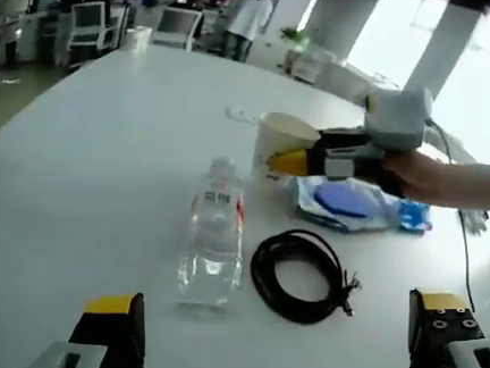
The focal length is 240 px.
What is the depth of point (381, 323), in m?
0.240
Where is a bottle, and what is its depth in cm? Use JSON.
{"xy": [212, 236], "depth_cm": 19.3}
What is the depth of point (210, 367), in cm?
15.2
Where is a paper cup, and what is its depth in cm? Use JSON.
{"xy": [282, 133], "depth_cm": 26.4}
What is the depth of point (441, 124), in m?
2.129
